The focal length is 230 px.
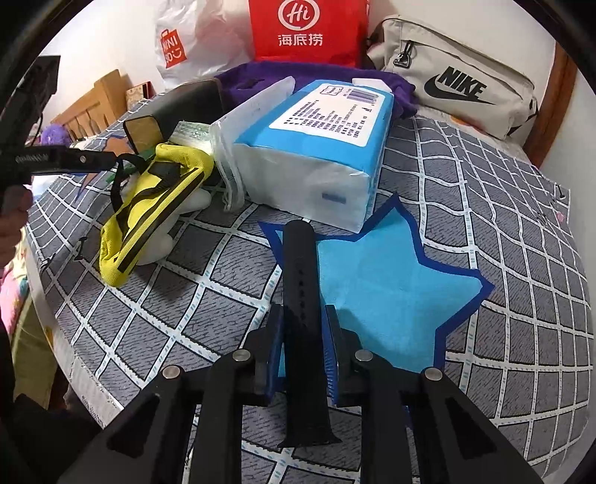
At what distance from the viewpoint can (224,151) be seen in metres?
0.125

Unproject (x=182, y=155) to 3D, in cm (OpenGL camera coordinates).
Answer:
(-7.6, 6.3, -12.2)

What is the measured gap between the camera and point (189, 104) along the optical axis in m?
0.202

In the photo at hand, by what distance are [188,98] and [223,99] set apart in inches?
2.51

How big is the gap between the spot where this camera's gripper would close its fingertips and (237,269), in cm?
5.0

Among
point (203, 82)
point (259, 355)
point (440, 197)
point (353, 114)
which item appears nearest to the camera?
point (259, 355)

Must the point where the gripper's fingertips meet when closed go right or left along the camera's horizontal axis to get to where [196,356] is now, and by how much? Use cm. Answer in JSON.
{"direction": "left", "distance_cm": 6.1}

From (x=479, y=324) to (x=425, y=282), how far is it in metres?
0.048

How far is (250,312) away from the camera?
0.409 feet

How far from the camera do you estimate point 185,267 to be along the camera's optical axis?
5.53 inches

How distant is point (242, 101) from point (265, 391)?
31.7 cm

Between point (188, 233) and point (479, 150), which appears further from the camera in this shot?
point (479, 150)

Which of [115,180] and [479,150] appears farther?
[479,150]

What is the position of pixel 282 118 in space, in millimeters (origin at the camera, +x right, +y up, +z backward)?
(-14, 93, -138)

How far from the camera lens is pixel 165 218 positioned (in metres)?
0.114

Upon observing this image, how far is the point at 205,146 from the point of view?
14.1 cm

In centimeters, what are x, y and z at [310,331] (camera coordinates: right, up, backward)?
(0.4, -3.9, -11.1)

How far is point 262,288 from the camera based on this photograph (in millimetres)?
131

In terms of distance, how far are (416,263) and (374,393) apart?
10.2 centimetres

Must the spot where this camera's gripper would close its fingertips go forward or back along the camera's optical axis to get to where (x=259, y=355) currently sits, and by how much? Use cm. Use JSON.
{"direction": "back", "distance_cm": 5.0}

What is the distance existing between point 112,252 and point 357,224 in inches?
6.28

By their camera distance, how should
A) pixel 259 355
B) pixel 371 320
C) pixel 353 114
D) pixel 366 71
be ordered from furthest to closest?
pixel 366 71, pixel 353 114, pixel 371 320, pixel 259 355

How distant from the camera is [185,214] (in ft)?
0.544

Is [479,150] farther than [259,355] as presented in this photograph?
Yes

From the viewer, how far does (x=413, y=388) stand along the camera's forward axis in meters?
0.061

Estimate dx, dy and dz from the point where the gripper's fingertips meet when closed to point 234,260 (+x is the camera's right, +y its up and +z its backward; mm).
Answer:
(-44, 32, -12)
